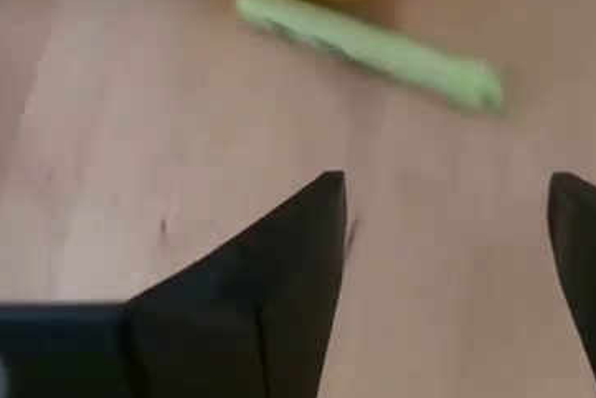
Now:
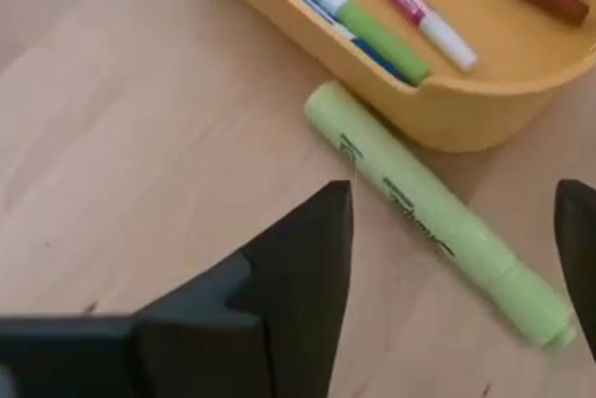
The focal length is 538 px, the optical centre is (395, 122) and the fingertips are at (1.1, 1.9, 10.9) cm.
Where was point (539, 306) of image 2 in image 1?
[464, 78]
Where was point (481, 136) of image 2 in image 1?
out of view
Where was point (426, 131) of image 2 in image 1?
out of view
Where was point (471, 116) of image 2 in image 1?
out of view
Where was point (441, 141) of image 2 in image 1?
out of view
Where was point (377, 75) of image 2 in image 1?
out of view
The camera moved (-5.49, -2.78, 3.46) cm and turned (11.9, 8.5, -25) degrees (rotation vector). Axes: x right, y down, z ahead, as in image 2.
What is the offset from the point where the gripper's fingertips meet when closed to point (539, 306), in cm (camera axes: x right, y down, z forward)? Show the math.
Same point in image 1: (464, 78)
Lens distortion: small
Without the rotation = (464, 78) rotated by (-11.9, -8.5, 25) degrees = (374, 203)
Parallax in x = 374 - 539 = -165 px
Pixels from centre = 374 - 395 = -21 px
Depth = (focal length × move right - pixels from centre × move ahead) / parallax = (538 × (-5.49) - (-21) × 3.46) / (-165) = (-2953.62 - (-72.66)) / (-165) = -2880.96 / (-165) = 17.5 cm
Right of the camera = (x - centre x) × depth / focal length = (539 - 395) × 17.5 / 538 = 4.7 cm
Down from the camera = (y - centre y) × depth / focal length = (306 - 122) × 17.5 / 538 = 6.0 cm
Offset = (right, down, depth) - fingertips = (4.7, 6.0, 17.5) - (1.1, 1.9, 10.9) = (3.6, 4.1, 6.6) cm
Between the fingers? no
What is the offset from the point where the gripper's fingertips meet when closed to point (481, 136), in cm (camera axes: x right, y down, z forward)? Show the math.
Same point in image 1: out of view, so can't triangulate
Estimated depth ≈ 18.5 cm
Right of the camera = (x - centre x) × depth / focal length = (481 - 395) × 18.5 / 538 = 3.0 cm
Down from the camera = (y - centre y) × depth / focal length = (136 - 122) × 18.5 / 538 = 0.5 cm
Offset = (right, down, depth) - fingertips = (3.0, 0.5, 18.5) - (1.1, 1.9, 10.9) = (1.9, -1.4, 7.6) cm
Between the fingers? no
